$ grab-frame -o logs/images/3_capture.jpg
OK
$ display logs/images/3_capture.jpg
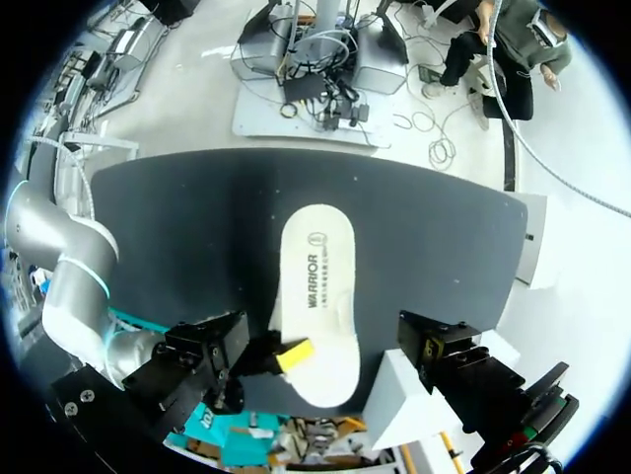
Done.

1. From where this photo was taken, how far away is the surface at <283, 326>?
188 millimeters
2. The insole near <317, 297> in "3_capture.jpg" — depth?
188 millimeters
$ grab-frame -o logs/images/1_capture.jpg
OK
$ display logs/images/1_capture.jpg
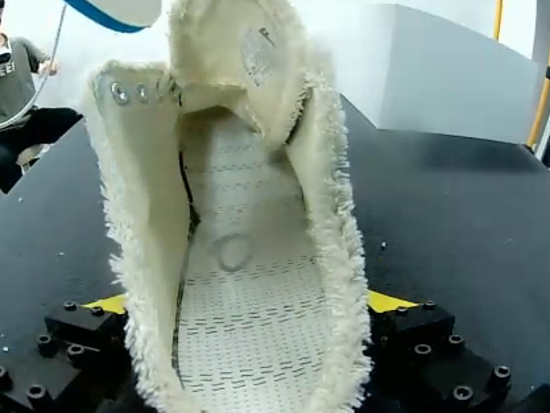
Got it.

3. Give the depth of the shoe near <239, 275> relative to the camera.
124 millimeters
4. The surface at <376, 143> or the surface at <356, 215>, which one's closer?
the surface at <356, 215>
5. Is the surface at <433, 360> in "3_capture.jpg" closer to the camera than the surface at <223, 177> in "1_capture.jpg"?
yes
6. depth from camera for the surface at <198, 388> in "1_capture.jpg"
83 millimeters
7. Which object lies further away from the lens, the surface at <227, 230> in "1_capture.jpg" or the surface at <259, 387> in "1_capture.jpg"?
the surface at <227, 230> in "1_capture.jpg"
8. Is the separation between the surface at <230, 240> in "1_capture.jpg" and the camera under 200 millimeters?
yes
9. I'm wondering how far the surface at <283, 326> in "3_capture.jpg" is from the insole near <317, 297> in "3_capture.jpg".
45 millimeters
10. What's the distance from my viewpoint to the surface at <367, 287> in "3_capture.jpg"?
363 millimeters
